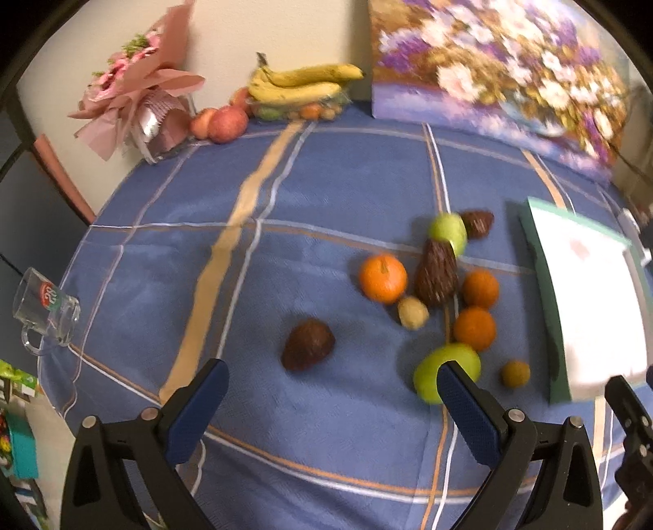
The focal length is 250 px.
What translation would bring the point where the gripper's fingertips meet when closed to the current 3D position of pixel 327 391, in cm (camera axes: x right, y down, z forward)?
(-0.2, 4.4, 4.7)

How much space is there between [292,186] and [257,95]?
0.25 m

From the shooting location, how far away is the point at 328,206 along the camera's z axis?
26.3 cm

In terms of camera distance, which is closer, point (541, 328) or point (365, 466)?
point (365, 466)

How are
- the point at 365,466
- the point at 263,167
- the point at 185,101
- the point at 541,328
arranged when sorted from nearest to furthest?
the point at 365,466
the point at 541,328
the point at 263,167
the point at 185,101

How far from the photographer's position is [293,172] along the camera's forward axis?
0.30 meters

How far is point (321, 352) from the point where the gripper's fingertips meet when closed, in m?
0.04

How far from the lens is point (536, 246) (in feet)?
0.65

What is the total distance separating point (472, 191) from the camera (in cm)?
26.3

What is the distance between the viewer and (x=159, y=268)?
24.8 centimetres

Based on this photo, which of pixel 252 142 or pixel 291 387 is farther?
pixel 252 142

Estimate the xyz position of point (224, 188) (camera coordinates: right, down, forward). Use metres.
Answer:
(-0.144, -0.133, 0.302)

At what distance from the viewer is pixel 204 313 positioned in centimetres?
21.7

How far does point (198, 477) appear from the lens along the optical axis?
14.2 centimetres

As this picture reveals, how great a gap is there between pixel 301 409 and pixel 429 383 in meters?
0.10

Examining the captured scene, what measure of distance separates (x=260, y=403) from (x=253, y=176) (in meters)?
0.28

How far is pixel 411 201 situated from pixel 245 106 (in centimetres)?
36.2

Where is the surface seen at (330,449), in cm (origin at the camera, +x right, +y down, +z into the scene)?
(0.0, 11.9, 15.6)

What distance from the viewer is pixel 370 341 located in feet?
0.64

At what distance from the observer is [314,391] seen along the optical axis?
17.8cm

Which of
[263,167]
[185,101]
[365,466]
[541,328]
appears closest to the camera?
[365,466]

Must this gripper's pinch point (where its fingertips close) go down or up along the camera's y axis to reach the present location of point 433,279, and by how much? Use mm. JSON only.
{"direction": "up", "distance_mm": 40}

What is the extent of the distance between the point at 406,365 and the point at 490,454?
0.417 ft

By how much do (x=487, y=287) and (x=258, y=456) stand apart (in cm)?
22.8

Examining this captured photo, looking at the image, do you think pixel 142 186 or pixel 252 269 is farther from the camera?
pixel 142 186

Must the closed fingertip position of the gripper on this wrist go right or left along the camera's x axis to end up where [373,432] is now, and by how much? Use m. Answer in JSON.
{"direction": "right", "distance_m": 0.032}

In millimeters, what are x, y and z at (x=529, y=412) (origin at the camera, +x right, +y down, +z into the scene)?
(172, 109, 145)
